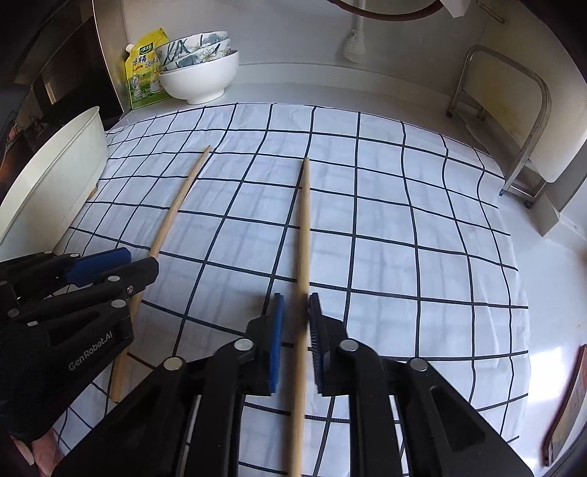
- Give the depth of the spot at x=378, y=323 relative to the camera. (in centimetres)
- The range from the camera to the spot at x=378, y=323 is 12.1 cm.
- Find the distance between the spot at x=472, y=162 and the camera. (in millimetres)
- The estimated depth of the spot at x=472, y=162 from the camera is 167 mm.
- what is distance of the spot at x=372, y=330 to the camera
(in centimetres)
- Relative to the camera, the spot at x=372, y=330 sits at a depth of 11.9 cm.
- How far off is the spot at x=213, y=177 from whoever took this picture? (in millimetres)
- In camera coordinates, the spot at x=213, y=177 has a depth of 185 mm.
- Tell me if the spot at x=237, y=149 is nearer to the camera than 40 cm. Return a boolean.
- true
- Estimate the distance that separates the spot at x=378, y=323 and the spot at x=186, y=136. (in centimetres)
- As the crow flies, the spot at x=378, y=323 to the spot at x=186, y=136 is 27.1 cm.
